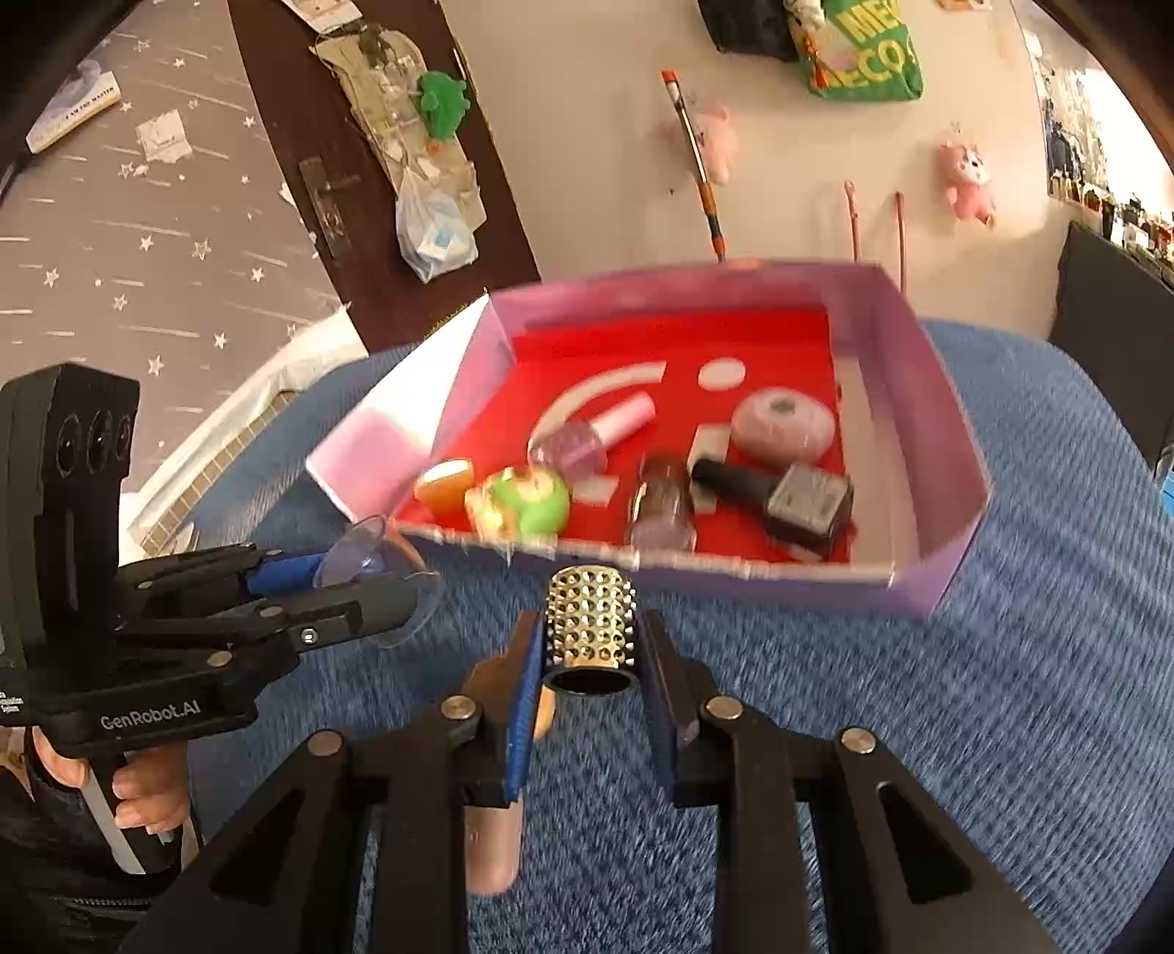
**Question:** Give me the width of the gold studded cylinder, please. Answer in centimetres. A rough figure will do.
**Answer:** 2 centimeters

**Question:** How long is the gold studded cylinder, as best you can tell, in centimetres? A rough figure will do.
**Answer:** 3 centimeters

